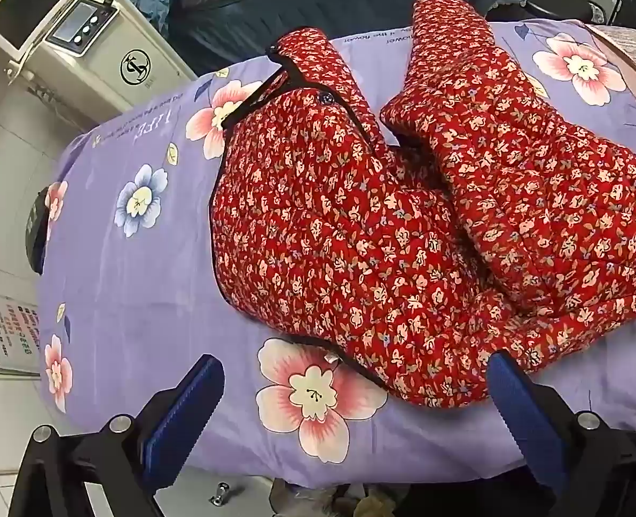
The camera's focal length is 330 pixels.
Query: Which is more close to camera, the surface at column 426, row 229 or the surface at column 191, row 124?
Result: The surface at column 426, row 229
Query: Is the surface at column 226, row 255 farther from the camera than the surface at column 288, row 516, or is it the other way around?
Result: The surface at column 288, row 516
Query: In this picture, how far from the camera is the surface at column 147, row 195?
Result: About 51.4 cm
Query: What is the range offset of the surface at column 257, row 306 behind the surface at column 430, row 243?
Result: About 8.6 cm
